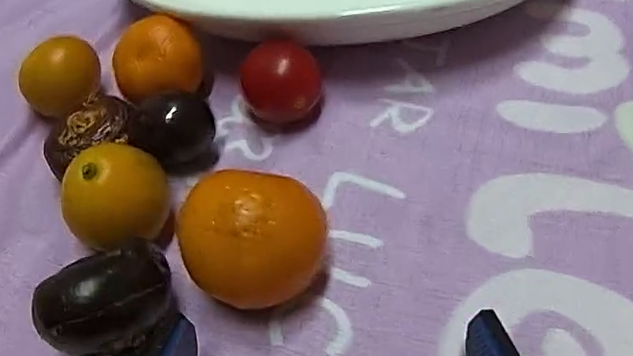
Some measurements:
A tool is carried from the red tomato at (279, 73) straight over to the dark purple fruit at (99, 309). Does it head left or right in the picture?
Left.

In a re-render with exponential distance fog, which would show weaker contrast, the dark purple fruit at (99, 309) or the red tomato at (279, 73)?
The red tomato.

Would a gripper starting at the right edge of the image have more or less risk of hitting the dark purple fruit at (99, 309) than one at the left edge?
Less.

If the arm drove the camera straight at either of the dark purple fruit at (99, 309) or the red tomato at (279, 73) at the same speed, which would leave more time to stop before impact?
The red tomato.

